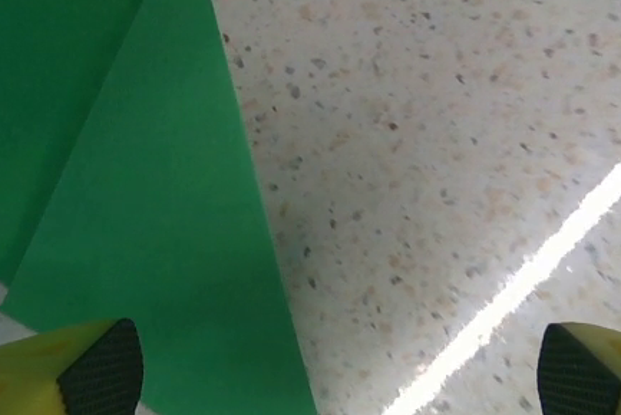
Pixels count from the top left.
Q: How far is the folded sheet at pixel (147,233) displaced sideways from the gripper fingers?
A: It's 2 inches left.
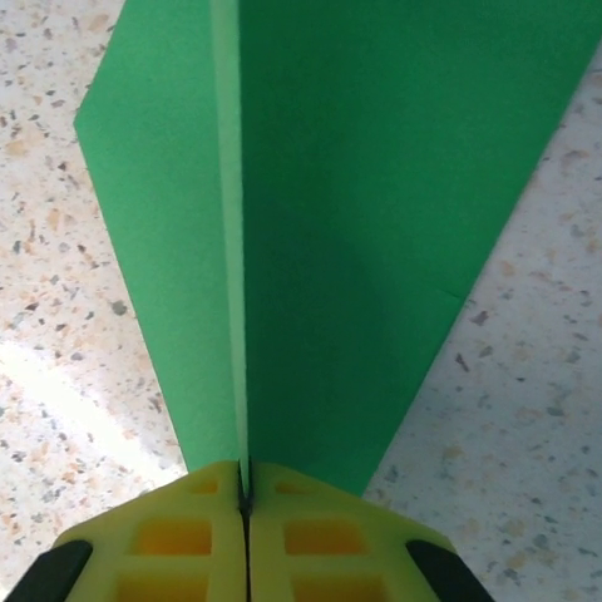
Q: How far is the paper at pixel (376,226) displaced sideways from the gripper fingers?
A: It's 1 inch right.
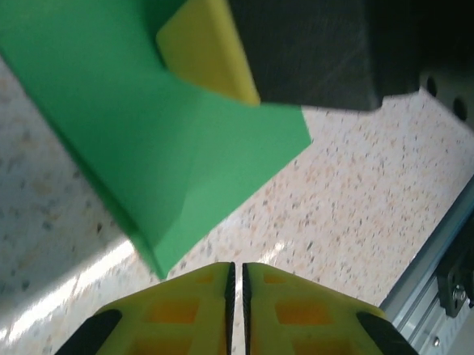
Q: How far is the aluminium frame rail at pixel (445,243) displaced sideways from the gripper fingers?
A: It's 8 inches right.
